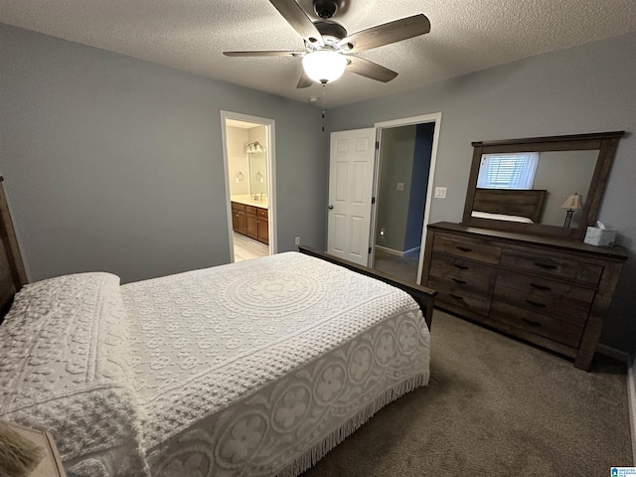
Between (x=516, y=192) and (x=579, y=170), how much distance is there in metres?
0.43

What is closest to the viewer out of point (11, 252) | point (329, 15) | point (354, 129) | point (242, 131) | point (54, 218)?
point (11, 252)

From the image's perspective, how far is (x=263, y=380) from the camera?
2.93ft

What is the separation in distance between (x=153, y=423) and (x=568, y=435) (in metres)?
2.01

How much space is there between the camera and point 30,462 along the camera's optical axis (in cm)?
41

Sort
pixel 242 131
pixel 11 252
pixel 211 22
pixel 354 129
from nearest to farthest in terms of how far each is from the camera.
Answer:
pixel 11 252 < pixel 211 22 < pixel 354 129 < pixel 242 131

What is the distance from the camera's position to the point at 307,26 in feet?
4.09

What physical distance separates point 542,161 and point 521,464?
225cm

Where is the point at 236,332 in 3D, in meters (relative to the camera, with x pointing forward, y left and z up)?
(1.11, 0.37, -0.43)

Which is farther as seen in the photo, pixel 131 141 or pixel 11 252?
pixel 131 141

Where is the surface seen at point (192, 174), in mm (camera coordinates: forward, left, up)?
(2744, 1411, 719)

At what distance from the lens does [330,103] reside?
3.56 meters

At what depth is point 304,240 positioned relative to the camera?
3977 mm

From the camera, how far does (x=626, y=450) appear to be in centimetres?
125

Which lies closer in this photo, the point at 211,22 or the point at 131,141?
the point at 211,22

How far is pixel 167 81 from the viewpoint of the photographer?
243cm

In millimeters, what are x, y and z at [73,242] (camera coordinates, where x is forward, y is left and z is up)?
(2229, 2233, -41)

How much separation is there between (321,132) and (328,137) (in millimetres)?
142

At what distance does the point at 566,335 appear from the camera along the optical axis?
72.0 inches

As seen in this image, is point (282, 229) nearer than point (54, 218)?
No

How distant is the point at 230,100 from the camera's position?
112 inches

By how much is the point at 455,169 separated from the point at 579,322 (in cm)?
168

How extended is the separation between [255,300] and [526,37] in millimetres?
2640
